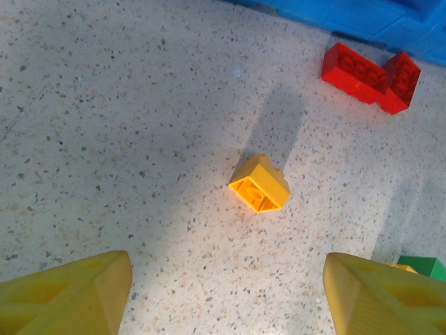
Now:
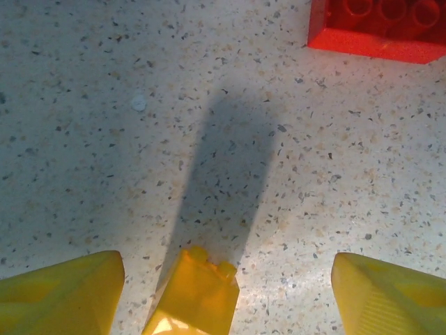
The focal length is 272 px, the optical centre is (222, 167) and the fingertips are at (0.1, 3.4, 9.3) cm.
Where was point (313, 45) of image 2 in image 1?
[324, 77]
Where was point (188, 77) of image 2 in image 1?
[264, 70]
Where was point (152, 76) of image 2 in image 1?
[246, 63]
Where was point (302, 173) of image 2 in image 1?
[314, 138]
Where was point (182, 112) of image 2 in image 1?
[258, 86]
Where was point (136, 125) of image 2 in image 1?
[234, 83]
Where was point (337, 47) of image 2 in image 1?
[335, 82]
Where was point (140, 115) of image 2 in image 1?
[237, 79]
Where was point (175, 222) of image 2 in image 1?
[247, 142]
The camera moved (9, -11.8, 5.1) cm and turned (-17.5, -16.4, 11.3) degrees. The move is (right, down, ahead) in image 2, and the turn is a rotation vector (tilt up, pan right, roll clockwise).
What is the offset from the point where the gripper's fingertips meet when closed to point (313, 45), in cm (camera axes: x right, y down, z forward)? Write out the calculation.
In image 1: (324, 77)
Lens distortion: small
Corrected for the turn = (324, 77) rotated by (17.5, 16.4, -11.3) degrees = (422, -96)
Shift in y = -96 − 45 = -141 px
Pixels from centre = -96 − 167 = -263 px
Depth = (focal length × move down − pixels from centre × move ahead) / shift = (272 × (-11.8) − (-263) × 5.1) / (-141) = (-3209.6 − (-1341.3)) / (-141) = -1868.3 / (-141) = 13.3 cm
Right of the camera = (x − centre x) × depth / focal length = (313 − 222) × 13.3 / 272 = 4.4 cm
Down from the camera = (y − centre y) × depth / focal length = (45 − 167) × 13.3 / 272 = -6.0 cm
Offset = (right, down, depth) − fingertips = (4.4, -6.0, 13.3) − (0.1, 3.4, 9.3) = (4.3, -9.4, 4.0) cm
Between the fingers? no
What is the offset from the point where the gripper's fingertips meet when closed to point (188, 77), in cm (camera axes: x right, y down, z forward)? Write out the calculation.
In image 1: (264, 70)
Lens distortion: small
Corrected for the turn = (264, 70) rotated by (17.5, 16.4, -11.3) degrees = (331, -72)
Shift in y = -72 − 77 = -149 px
Pixels from centre = -72 − 167 = -239 px
Depth = (focal length × move down − pixels from centre × move ahead) / shift = (272 × (-11.8) − (-239) × 5.1) / (-149) = (-3209.6 − (-1218.9)) / (-149) = -1990.7 / (-149) = 13.4 cm
Right of the camera = (x − centre x) × depth / focal length = (188 − 222) × 13.4 / 272 = -1.7 cm
Down from the camera = (y − centre y) × depth / focal length = (77 − 167) × 13.4 / 272 = -4.4 cm
Offset = (right, down, depth) − fingertips = (-1.7, -4.4, 13.4) − (0.1, 3.4, 9.3) = (-1.8, -7.8, 4.1) cm
Between the fingers? no
